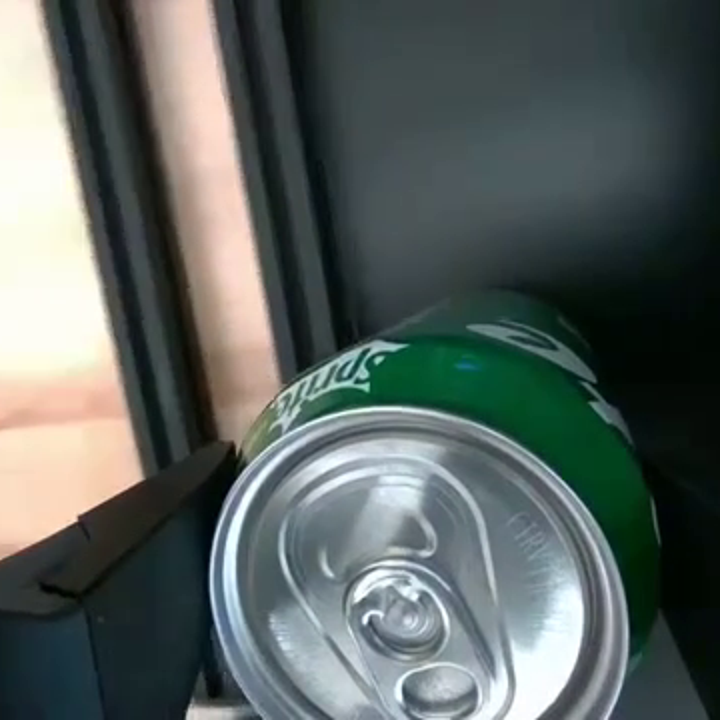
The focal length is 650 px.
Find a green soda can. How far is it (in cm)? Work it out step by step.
Position in the image: (435, 561)
Opposite edges: (224, 507), (650, 504)
Apparent size = sqrt((650 - 224)**2 + (507 - 504)**2) = 426 px
True size ~ 5.6 cm
Depth = focal length * true size / apparent size = 650 * 5.6 / 426 = 8.5 cm
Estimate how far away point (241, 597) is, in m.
0.088
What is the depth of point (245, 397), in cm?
21.5
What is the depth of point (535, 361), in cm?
9.1
